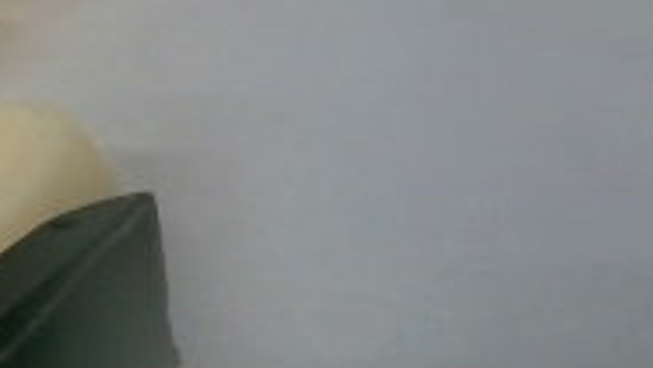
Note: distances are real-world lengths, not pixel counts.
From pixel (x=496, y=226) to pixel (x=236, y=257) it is 6.4 cm.
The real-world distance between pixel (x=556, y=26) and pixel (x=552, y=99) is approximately 3.8 cm.
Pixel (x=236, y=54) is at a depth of 27.1 cm.
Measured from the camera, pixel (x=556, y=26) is 22.8 cm away.
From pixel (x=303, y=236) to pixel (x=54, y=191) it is 5.6 cm.
